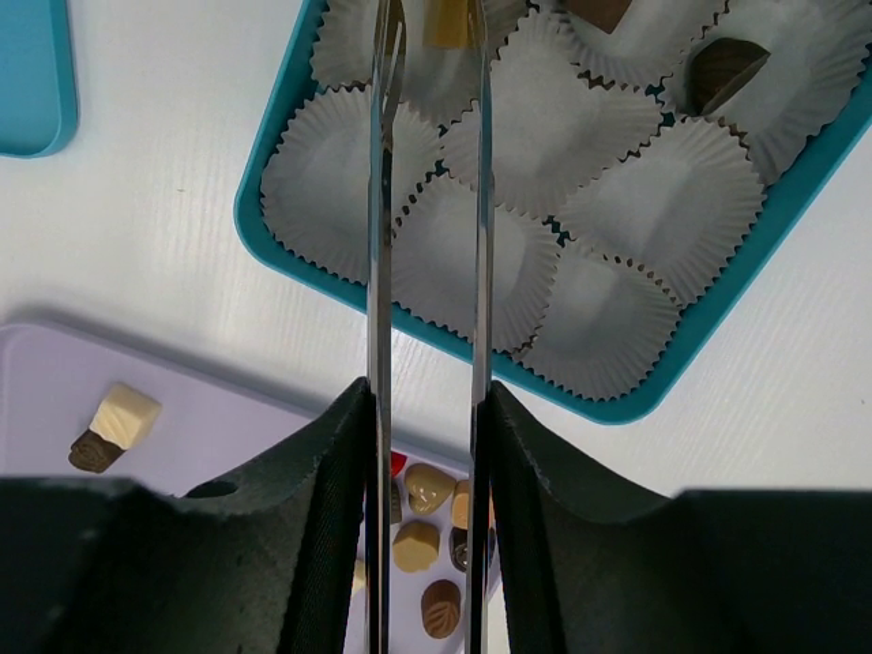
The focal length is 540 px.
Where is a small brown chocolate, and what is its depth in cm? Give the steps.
Pixel: (91, 455)
Edge pixels: (74, 443), (110, 463)
Span in pixels = √((110 - 74)² + (463 - 443)²) = 41 px
Actual span ≈ 2.1 cm
Depth = focal length × actual span / span in pixels = 540 × 2.1 / 41 = 27.7 cm
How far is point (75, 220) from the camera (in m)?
0.254
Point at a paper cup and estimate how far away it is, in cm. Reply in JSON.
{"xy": [316, 177], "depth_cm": 23.8}
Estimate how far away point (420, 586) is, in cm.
32.6
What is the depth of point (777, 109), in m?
0.219
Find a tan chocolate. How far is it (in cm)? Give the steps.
Pixel: (416, 544)
Edge pixels: (416, 521), (416, 571)
Span in pixels = 571 - 521 = 50 px
Actual span ≈ 2.8 cm
Depth = focal length × actual span / span in pixels = 540 × 2.8 / 50 = 30.2 cm
